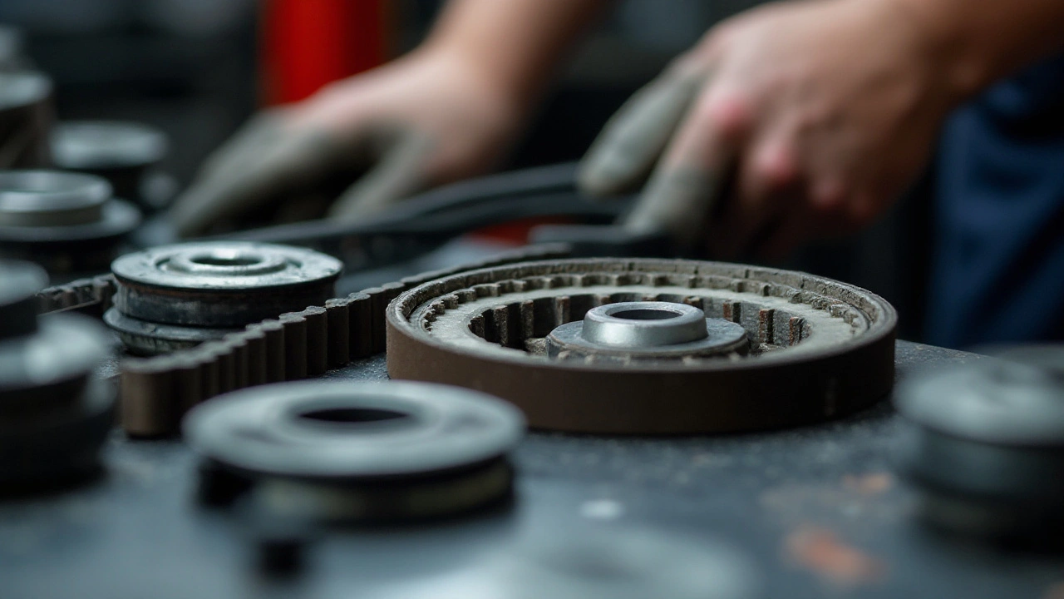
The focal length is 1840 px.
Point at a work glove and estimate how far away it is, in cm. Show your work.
Location: (356, 137)
Endpoints: (177, 201), (509, 99)
Size in the image = sqrt((509 - 177)^2 + (201 - 99)^2) = 347 px
Real size: about 18.8 cm
Depth = focal length * real size / size in the image = 1840 * 18.8 / 347 = 99.7 cm
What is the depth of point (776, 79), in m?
0.85
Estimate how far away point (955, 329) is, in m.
0.98
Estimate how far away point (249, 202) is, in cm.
93.8
